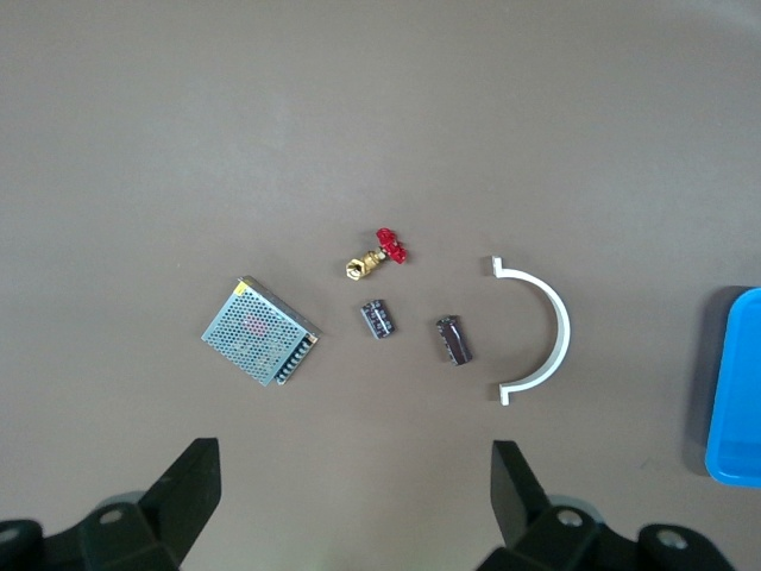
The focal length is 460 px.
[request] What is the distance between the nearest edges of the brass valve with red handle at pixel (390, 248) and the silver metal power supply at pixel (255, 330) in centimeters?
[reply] approximately 8.2 centimetres
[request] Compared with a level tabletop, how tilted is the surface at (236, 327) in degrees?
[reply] approximately 2 degrees
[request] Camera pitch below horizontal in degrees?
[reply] approximately 81 degrees
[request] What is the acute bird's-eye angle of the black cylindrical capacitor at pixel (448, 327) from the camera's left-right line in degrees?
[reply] approximately 67 degrees
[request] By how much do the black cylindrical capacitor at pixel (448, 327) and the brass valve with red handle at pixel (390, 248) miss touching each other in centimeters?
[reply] approximately 9.1 centimetres
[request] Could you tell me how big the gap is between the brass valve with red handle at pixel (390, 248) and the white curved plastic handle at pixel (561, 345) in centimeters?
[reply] approximately 11.3 centimetres
